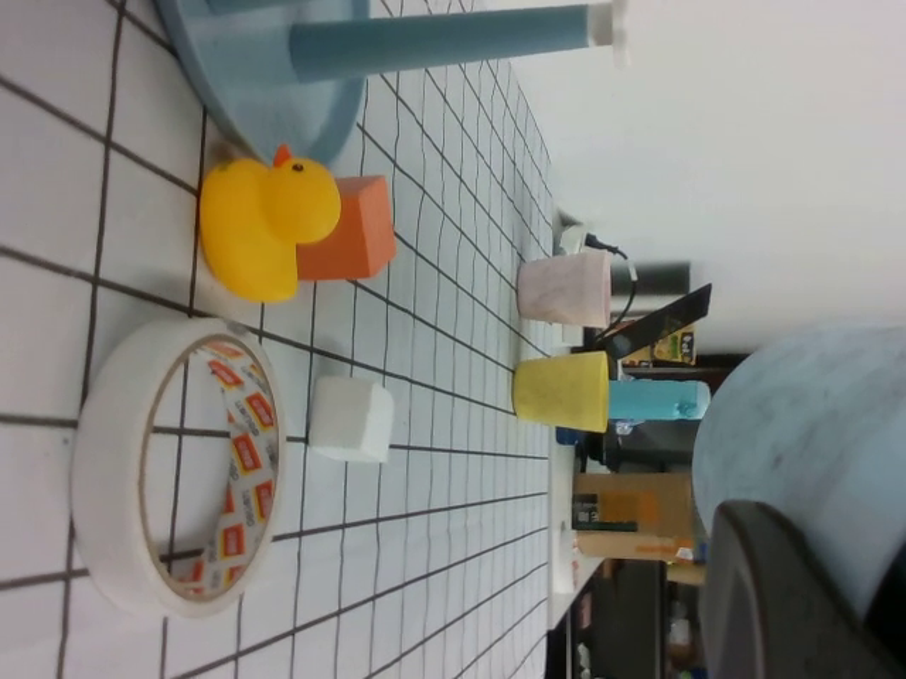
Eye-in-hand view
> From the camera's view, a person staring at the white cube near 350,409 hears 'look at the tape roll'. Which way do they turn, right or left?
left
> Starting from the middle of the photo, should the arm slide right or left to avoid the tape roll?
right
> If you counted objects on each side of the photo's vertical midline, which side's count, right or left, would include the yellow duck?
left
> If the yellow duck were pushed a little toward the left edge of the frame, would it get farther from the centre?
yes
